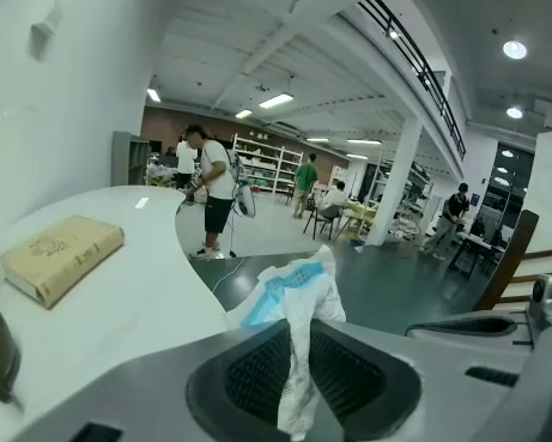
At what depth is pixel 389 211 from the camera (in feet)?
9.056

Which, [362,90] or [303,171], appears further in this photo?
[303,171]

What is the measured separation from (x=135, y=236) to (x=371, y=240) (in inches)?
133.44

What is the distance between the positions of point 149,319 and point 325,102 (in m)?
4.480

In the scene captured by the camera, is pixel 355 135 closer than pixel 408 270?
No

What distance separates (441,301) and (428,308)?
1.380 feet

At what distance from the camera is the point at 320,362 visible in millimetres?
79

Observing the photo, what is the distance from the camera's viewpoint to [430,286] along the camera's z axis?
188.8 cm

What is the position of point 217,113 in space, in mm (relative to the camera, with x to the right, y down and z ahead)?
(-1810, -3255, 5012)

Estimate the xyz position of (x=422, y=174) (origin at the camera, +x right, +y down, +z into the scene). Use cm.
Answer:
(308.2, -105.8, 310.7)

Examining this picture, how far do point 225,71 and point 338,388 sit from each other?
4.109 metres

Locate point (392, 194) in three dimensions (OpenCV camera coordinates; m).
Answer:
(1.979, -0.481, 2.727)

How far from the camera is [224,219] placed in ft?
6.319

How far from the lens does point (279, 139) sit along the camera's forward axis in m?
5.261

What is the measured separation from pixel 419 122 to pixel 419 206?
2.299 m

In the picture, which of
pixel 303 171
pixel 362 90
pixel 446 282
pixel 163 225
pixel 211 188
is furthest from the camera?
pixel 303 171

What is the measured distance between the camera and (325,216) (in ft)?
10.986

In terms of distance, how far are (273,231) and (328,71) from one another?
2.811 metres

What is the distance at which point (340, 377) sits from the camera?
63 mm

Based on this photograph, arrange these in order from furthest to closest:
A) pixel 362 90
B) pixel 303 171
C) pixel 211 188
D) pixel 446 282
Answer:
pixel 303 171 → pixel 362 90 → pixel 446 282 → pixel 211 188

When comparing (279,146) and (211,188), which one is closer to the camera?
(211,188)

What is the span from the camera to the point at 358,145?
186.68 inches

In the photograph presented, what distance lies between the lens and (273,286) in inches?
4.48
